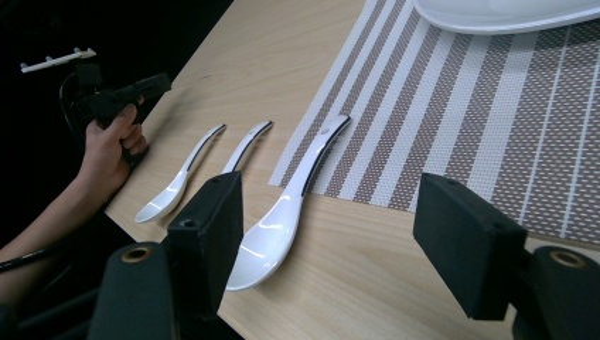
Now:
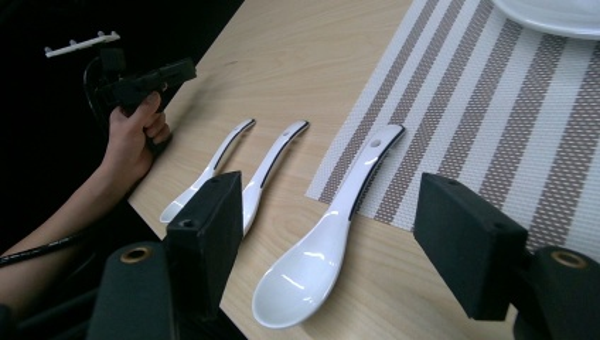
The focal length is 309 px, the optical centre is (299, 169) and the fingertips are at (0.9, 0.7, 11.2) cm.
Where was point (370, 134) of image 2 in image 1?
[323, 125]
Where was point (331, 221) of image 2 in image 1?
[287, 200]
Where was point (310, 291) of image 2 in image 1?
[269, 258]
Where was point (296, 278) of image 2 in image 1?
[258, 250]
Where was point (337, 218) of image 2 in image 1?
[291, 196]
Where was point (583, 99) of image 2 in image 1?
[478, 89]
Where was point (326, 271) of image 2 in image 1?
[282, 242]
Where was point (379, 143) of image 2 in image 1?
[328, 131]
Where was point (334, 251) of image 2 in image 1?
[289, 224]
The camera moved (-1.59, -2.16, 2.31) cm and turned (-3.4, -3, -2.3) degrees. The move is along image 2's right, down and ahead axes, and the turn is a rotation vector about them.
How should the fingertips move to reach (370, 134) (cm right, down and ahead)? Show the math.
In image 1: (323, 125)
Lens distortion: small
With the camera's turn undone = (323, 125) rotated by (3.4, 3, 2.3) degrees = (342, 107)
Shift in x = 342 - 370 = -28 px
Pixels from centre = 342 - 299 = 43 px
Depth = (focal length * move right - pixels from centre * move ahead) / shift = (309 * (-1.59) - 43 * 2.31) / (-28) = (-491.31 - 99.33) / (-28) = -590.64 / (-28) = 21.1 cm
Right of the camera = (x - centre x) * depth / focal length = (370 - 299) * 21.1 / 309 = 4.8 cm
Down from the camera = (y - centre y) * depth / focal length = (134 - 169) * 21.1 / 309 = -2.4 cm
Offset = (right, down, depth) - fingertips = (4.8, -2.4, 21.1) - (0.9, 0.7, 11.2) = (3.9, -3.1, 9.9) cm
Between the fingers? no
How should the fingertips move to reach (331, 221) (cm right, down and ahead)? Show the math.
In image 1: (287, 200)
Lens distortion: small
With the camera's turn undone = (287, 200) rotated by (3.4, 3, 2.3) degrees = (302, 181)
Shift in y = 181 - 221 = -40 px
Pixels from centre = 181 - 169 = 12 px
Depth = (focal length * move down - pixels from centre * move ahead) / shift = (309 * (-2.16) - 12 * 2.31) / (-40) = (-667.44 - 27.72) / (-40) = -695.16 / (-40) = 17.4 cm
Right of the camera = (x - centre x) * depth / focal length = (331 - 299) * 17.4 / 309 = 1.8 cm
Down from the camera = (y - centre y) * depth / focal length = (221 - 169) * 17.4 / 309 = 2.9 cm
Offset = (right, down, depth) - fingertips = (1.8, 2.9, 17.4) - (0.9, 0.7, 11.2) = (0.9, 2.2, 6.2) cm
Between the fingers? no
